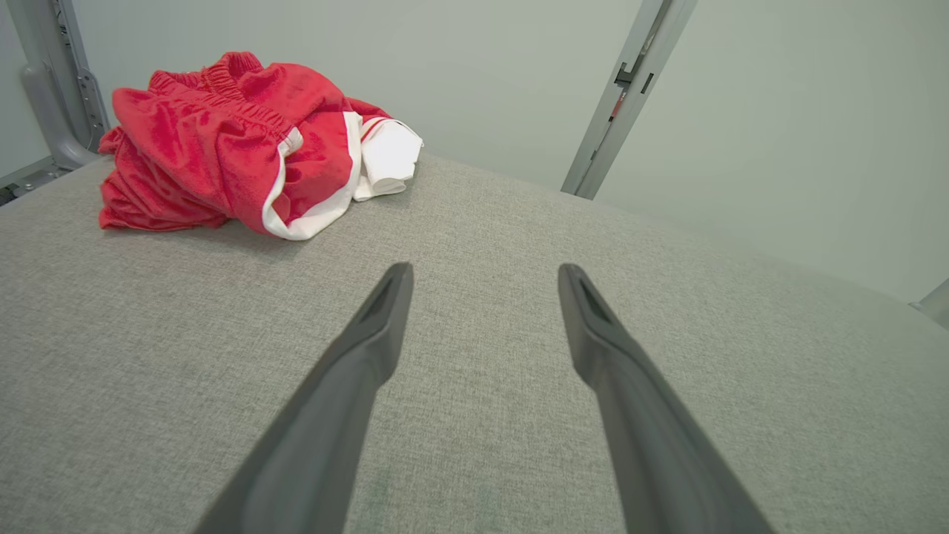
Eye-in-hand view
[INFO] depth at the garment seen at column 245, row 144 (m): 0.214
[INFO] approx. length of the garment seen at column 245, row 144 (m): 0.278
